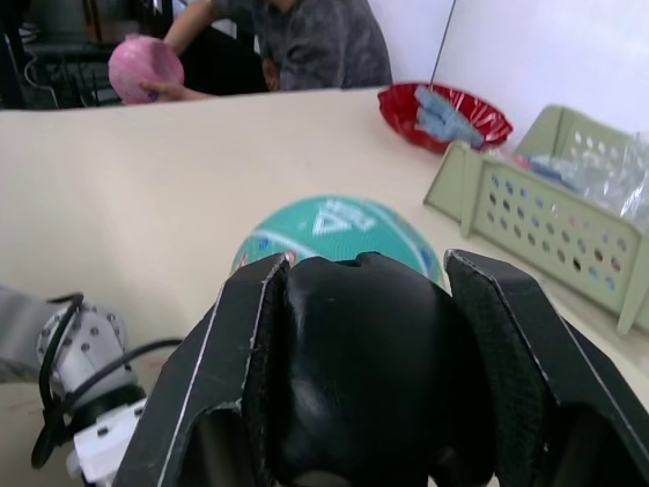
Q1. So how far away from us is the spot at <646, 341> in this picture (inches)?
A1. 18.4 in

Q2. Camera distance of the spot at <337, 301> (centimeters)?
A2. 7.7 cm

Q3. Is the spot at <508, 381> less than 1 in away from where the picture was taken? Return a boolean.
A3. false

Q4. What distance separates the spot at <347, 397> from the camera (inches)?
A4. 2.7 in

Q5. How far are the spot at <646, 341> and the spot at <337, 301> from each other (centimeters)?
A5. 52.1 cm

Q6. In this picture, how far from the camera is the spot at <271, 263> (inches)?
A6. 3.4 in

